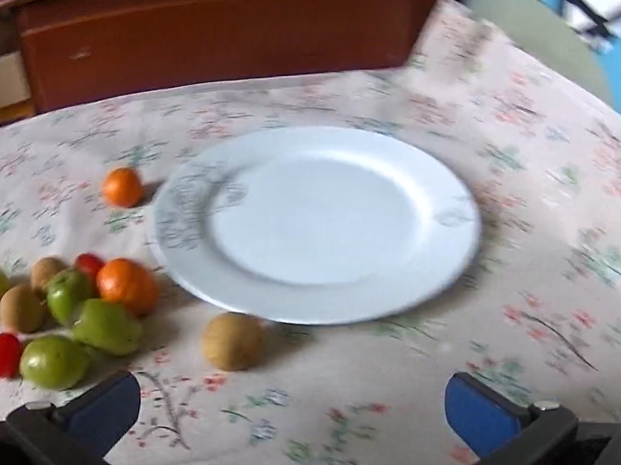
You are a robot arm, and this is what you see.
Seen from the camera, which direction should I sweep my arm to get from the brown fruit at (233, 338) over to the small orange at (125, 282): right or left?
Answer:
Left
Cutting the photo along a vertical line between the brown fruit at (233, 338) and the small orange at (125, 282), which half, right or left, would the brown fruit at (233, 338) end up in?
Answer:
Right
